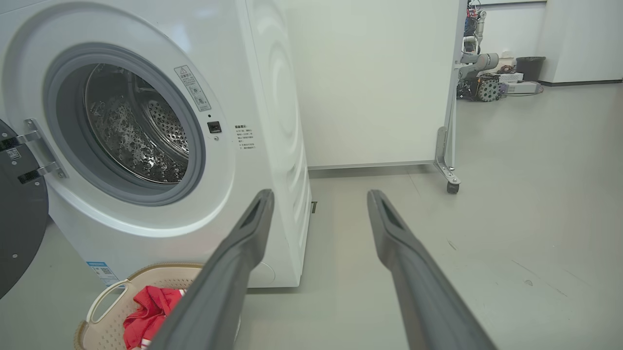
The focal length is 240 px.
Between point (53,46) and point (455,44), the one lying at greater depth is point (455,44).
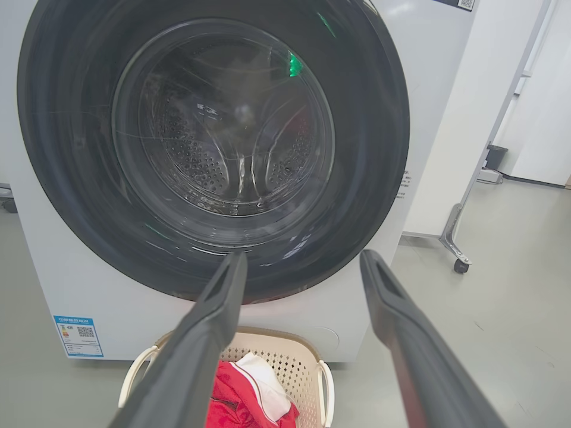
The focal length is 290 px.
Between point (149,290) and point (311,129), the one lying at greater depth is point (149,290).
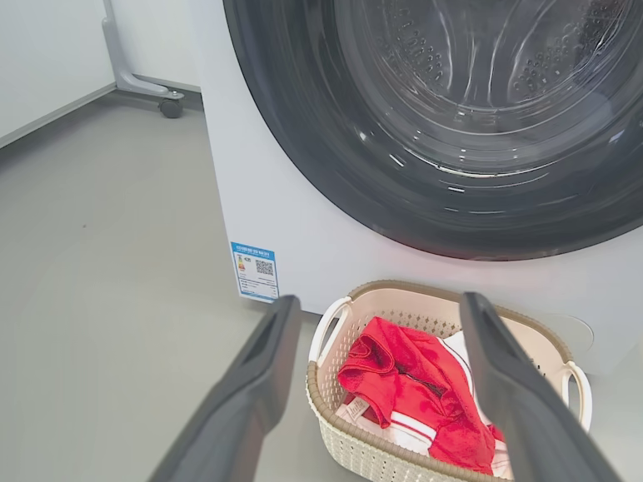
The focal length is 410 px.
Between point (374,89) and point (286,266), the one lying at greater depth is point (286,266).
